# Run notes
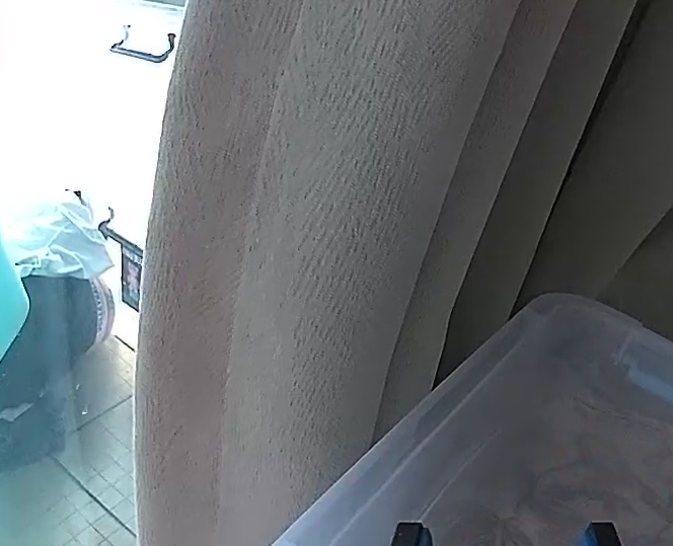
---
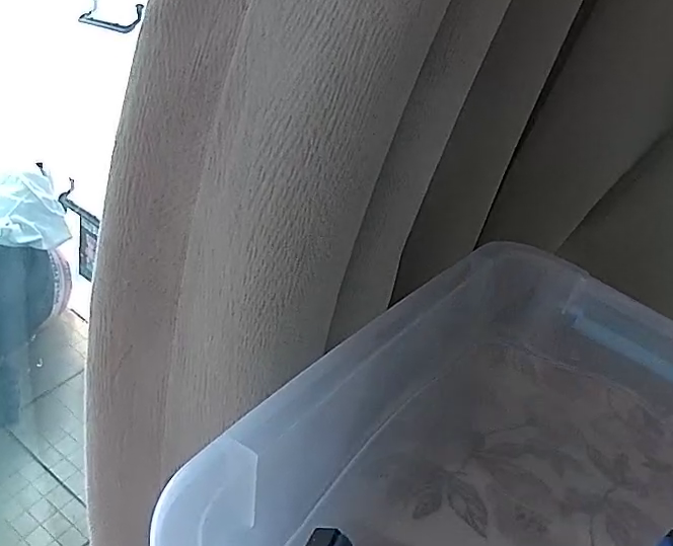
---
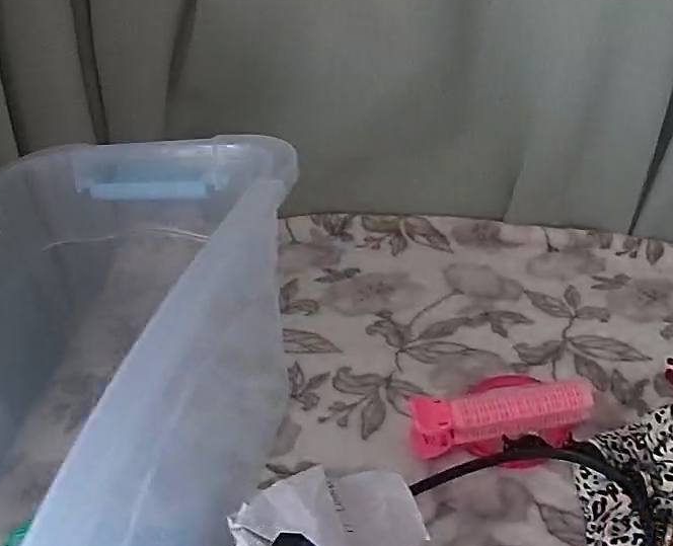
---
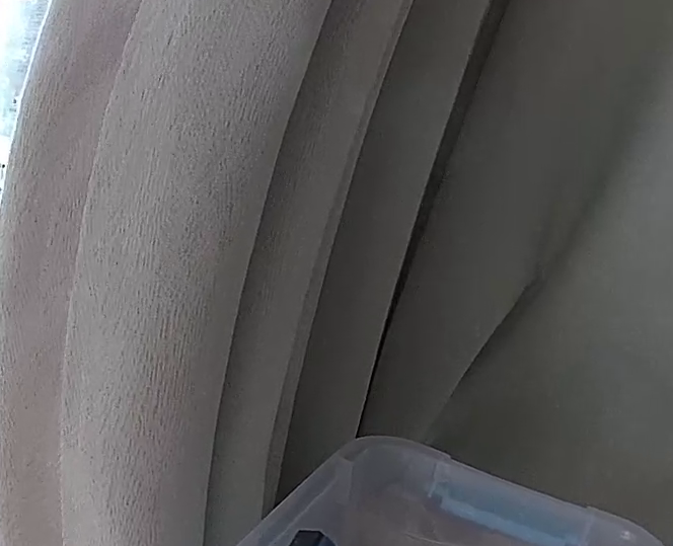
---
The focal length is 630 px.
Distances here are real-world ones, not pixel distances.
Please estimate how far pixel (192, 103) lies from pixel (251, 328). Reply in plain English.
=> Approximately 11.8 cm.
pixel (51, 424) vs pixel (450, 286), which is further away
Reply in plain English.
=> Pixel (450, 286) is deeper.
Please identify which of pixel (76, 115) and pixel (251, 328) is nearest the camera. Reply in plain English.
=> It looks like pixel (76, 115) is nearer.
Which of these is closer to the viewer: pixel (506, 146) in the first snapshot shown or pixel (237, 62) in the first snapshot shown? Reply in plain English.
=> It looks like pixel (237, 62) in the first snapshot shown is nearer.
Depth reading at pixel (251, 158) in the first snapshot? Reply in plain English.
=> Its depth is about 19.0 cm.
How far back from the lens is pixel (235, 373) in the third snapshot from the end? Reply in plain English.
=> Estimated at 23.6 cm.
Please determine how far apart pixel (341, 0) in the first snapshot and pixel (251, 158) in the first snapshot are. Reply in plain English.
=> My estimate is 5.4 cm.
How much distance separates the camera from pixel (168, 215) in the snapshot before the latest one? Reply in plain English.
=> It's 36.0 cm away.
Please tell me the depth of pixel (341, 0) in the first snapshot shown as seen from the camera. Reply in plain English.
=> That's 16.8 cm.
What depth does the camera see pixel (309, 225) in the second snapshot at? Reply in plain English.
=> 21.6 cm, roughly.
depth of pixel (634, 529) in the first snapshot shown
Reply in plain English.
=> About 39.5 cm.
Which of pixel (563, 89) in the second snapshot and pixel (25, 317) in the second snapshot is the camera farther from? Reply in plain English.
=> Farther: pixel (25, 317) in the second snapshot
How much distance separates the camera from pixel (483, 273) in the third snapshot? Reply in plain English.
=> It's about 48.8 cm away.
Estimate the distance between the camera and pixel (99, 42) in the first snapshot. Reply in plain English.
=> Looks like 112.7 cm.
